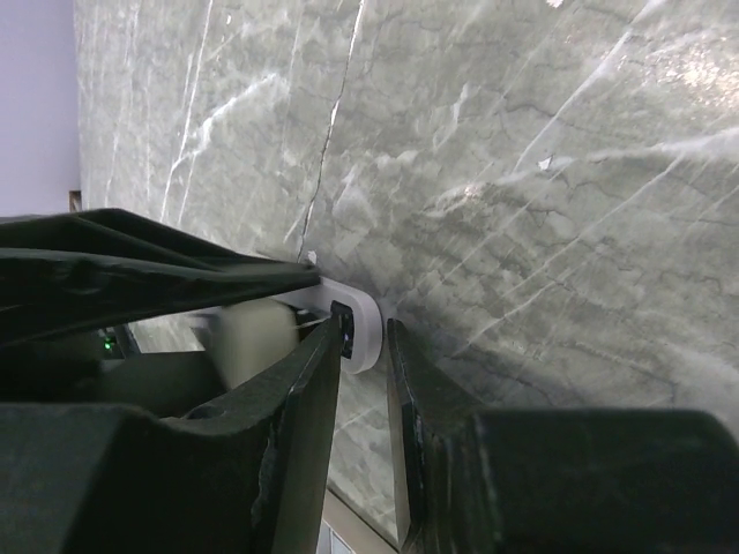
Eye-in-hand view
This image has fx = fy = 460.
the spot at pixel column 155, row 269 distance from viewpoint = 124 millimeters.
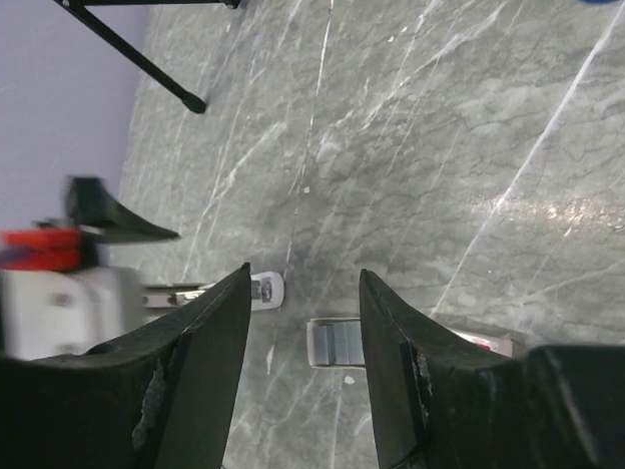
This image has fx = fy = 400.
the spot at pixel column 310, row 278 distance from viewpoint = 295 millimeters.
